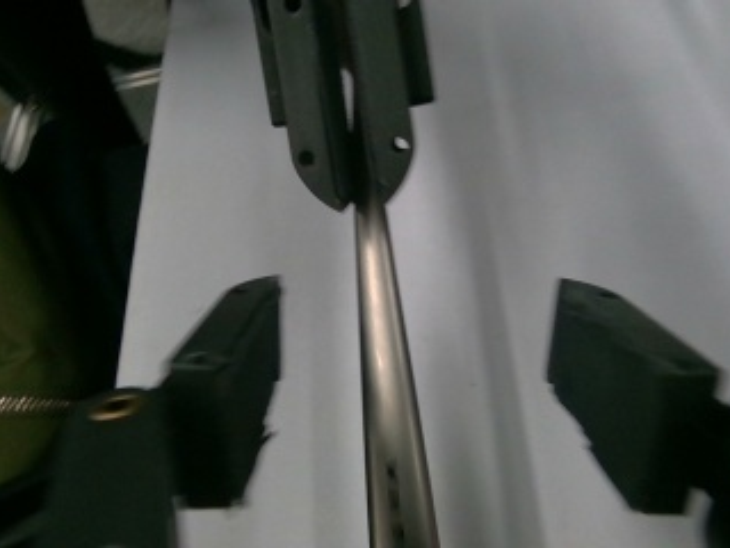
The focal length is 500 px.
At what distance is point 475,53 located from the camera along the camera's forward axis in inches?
8.59

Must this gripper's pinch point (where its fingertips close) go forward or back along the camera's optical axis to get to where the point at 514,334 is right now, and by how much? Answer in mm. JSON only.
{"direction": "forward", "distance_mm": 53}

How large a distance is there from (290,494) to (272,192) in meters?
0.116

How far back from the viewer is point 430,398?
162mm

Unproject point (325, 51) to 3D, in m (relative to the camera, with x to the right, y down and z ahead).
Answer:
(-0.008, -0.043, 0.096)

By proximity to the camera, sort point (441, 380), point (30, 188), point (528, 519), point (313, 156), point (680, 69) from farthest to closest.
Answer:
1. point (30, 188)
2. point (680, 69)
3. point (441, 380)
4. point (528, 519)
5. point (313, 156)

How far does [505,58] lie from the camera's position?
21.4 cm

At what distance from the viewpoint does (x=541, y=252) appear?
0.175 m

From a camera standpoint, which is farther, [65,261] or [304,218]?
[65,261]

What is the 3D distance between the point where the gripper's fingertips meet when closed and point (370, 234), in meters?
0.020

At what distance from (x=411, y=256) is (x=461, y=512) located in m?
0.086

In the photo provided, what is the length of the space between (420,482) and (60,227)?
0.918 ft

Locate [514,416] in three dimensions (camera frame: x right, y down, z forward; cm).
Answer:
(4.7, 4.5, 15.5)

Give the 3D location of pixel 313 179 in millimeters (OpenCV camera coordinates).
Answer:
(-10, -19, 101)

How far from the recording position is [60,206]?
292 millimetres

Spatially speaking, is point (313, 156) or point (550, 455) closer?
point (313, 156)

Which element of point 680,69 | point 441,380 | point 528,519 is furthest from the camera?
point 680,69

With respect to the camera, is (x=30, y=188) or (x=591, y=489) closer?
(x=591, y=489)

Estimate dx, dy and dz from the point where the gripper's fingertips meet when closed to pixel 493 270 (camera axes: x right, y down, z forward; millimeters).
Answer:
(36, -8, 63)

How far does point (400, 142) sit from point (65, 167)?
11.15 inches

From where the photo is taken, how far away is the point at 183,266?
0.200 m

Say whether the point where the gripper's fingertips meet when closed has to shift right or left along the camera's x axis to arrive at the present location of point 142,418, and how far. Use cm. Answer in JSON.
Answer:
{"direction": "left", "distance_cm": 3.8}

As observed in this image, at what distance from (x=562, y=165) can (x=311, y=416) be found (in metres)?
0.130

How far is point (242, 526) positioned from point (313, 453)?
0.031 m

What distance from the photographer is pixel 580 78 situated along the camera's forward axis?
203mm

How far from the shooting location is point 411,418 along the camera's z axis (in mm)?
90

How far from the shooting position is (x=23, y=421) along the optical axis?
0.219 metres
